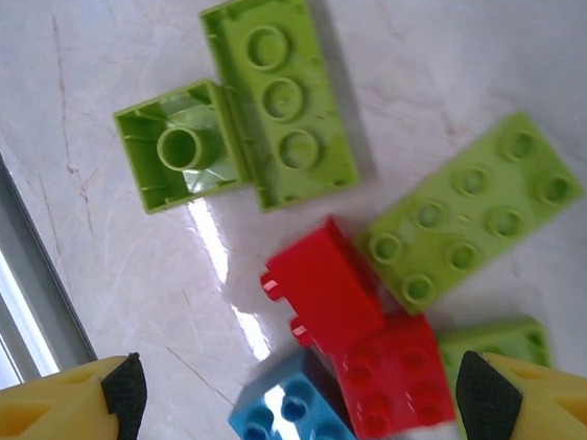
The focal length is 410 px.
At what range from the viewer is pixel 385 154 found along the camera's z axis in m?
0.13

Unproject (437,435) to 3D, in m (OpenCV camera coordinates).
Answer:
(0.051, 0.076, 0.144)

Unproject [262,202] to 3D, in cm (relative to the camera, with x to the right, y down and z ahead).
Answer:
(-0.9, -0.5, 12.7)

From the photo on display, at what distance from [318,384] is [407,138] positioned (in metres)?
0.08

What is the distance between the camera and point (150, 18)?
0.455 feet

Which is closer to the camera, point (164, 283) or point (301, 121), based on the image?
point (301, 121)

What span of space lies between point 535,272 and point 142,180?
0.13 meters

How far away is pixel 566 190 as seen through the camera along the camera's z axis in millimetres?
119

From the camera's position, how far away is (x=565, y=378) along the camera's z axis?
0.07m

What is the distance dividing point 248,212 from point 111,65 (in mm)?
70

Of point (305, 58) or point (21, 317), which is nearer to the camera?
point (305, 58)

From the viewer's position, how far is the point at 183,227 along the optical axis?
146 millimetres

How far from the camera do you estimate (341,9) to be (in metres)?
0.13

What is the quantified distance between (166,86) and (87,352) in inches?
4.16

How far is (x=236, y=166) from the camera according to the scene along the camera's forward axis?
0.12 m

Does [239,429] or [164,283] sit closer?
[239,429]

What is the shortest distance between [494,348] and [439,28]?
10.1cm

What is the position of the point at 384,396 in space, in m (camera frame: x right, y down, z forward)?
(0.028, 0.054, 0.125)

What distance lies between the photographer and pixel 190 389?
0.15 meters

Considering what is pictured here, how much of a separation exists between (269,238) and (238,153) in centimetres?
3.5

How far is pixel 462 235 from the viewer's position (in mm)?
124
